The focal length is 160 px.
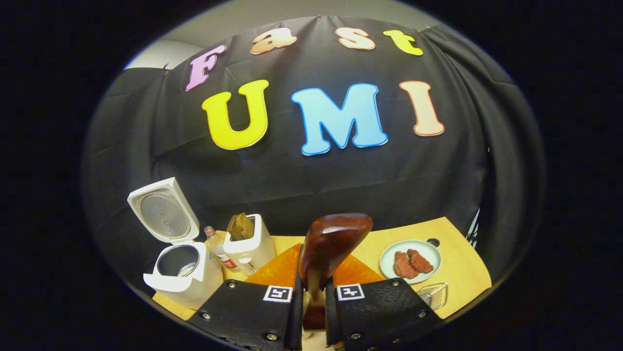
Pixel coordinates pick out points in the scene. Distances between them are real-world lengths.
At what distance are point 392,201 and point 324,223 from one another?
649 mm

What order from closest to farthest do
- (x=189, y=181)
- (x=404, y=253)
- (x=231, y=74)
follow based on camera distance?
(x=404, y=253) → (x=231, y=74) → (x=189, y=181)

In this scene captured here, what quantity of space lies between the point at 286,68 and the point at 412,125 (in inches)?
23.03

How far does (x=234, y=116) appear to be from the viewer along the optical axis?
1.813ft

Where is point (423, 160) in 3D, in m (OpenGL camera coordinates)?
(0.476, 0.089, -0.548)

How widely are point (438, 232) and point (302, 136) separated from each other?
689 mm

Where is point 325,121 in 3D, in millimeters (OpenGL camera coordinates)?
(47, 244, -555)

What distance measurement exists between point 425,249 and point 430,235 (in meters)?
0.102

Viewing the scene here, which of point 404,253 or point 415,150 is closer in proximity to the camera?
point 404,253

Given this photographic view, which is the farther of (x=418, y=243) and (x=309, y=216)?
(x=309, y=216)

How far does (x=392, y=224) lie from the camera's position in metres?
0.640

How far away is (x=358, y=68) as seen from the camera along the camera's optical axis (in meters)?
0.476

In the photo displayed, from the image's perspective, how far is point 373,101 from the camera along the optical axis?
20.26 inches

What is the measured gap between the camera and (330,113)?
54.4cm

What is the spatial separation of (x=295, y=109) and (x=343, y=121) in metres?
0.192

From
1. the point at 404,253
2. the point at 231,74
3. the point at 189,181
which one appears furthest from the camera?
the point at 189,181

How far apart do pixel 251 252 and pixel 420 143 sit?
748 millimetres

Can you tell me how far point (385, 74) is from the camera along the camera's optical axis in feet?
1.542

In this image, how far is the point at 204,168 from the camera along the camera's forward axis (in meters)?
0.623

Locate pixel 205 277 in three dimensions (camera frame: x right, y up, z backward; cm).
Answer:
(-27.2, -28.2, -24.5)

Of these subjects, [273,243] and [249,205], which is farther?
[249,205]

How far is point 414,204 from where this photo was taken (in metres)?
0.601

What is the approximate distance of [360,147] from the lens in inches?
22.50
